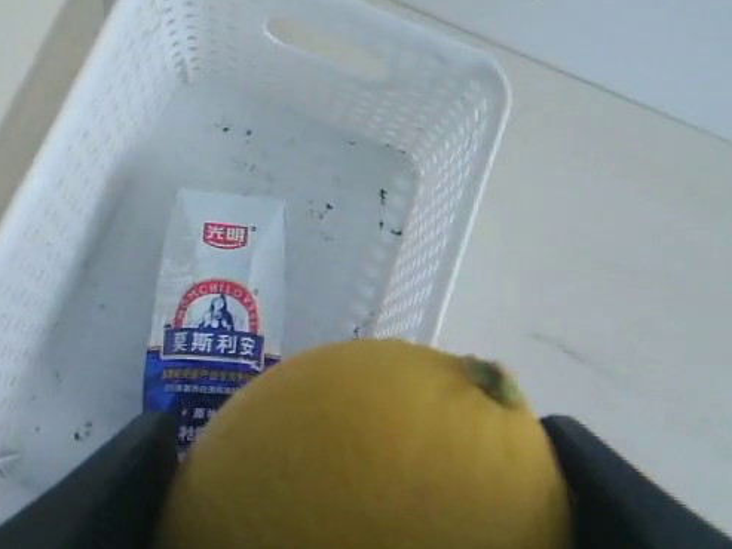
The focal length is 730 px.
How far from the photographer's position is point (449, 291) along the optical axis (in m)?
0.253

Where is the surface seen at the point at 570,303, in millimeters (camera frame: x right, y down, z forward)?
(101, 14, 363)

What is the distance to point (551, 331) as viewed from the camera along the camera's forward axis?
35.8cm

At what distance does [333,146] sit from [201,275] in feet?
0.344

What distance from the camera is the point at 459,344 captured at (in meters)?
0.347

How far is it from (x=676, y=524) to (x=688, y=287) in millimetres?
319

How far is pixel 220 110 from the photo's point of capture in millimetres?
343

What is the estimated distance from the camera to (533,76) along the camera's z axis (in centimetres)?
39.0

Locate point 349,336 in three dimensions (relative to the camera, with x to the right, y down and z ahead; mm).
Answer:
(-7, 28, 330)

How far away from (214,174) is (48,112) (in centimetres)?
7.8

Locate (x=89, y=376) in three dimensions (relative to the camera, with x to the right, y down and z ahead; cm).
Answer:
(-11.6, 4.3, 30.6)

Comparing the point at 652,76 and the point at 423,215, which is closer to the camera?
the point at 423,215

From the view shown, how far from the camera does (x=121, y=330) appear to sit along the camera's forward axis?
0.313 m

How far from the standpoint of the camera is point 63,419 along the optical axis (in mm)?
300

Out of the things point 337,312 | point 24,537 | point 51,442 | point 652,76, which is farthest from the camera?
point 652,76

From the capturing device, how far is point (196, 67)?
0.338 meters

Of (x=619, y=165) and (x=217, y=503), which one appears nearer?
(x=217, y=503)

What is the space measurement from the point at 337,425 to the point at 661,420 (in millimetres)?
312

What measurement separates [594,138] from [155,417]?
1.073 feet

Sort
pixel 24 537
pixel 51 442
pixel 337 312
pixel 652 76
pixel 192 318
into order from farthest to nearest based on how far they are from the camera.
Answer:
pixel 652 76
pixel 337 312
pixel 51 442
pixel 192 318
pixel 24 537

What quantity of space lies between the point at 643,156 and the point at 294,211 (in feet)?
0.621

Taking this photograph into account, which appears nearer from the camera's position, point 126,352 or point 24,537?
point 24,537

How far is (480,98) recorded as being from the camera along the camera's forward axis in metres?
0.289
